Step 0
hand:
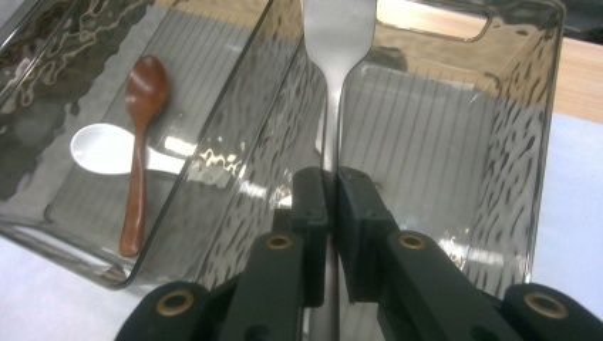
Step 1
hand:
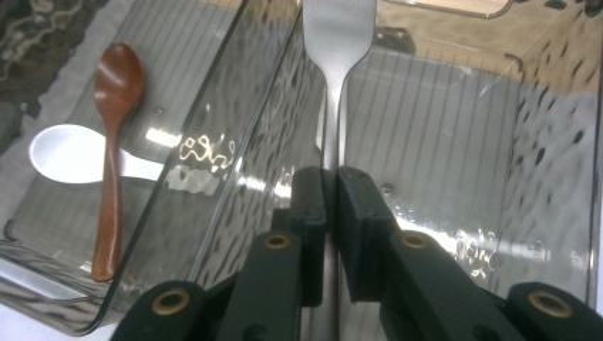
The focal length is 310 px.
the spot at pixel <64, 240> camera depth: 22cm
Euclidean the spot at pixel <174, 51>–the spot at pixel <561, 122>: 27cm
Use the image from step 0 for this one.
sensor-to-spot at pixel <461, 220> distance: 23cm
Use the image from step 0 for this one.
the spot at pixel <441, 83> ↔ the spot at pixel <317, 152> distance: 12cm
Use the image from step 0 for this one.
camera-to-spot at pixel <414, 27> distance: 25cm
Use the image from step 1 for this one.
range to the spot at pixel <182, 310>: 5cm
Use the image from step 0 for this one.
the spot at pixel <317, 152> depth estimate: 26cm
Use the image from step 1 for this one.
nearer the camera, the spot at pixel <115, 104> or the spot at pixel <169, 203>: The spot at pixel <169, 203>
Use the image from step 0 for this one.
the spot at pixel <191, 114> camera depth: 28cm
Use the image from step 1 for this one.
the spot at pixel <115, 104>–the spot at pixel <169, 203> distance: 12cm
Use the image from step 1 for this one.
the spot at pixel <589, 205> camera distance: 13cm
